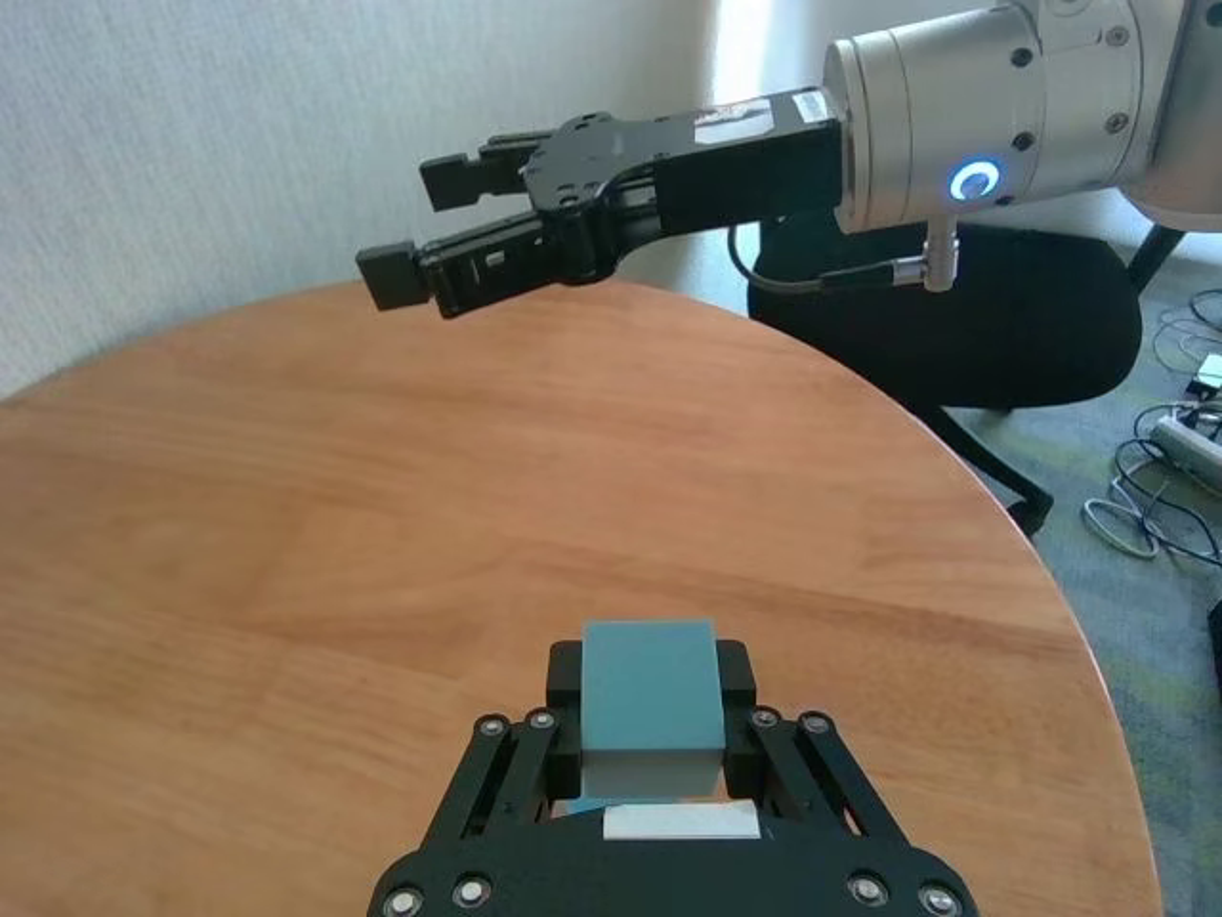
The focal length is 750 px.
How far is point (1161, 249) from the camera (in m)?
1.018
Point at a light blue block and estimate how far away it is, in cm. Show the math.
Position in the image: (652, 682)
Edges: (580, 712), (720, 709)
Apparent span = √((720 - 580)² + (712 - 709)²) = 140 px
True span ≈ 2.8 cm
Distance from the camera = focal length · true span / apparent span = 750 · 2.8 / 140 = 15.0 cm
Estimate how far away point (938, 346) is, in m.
0.977
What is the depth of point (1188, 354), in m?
1.596
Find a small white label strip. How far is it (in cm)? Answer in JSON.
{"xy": [676, 820], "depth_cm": 11.0}
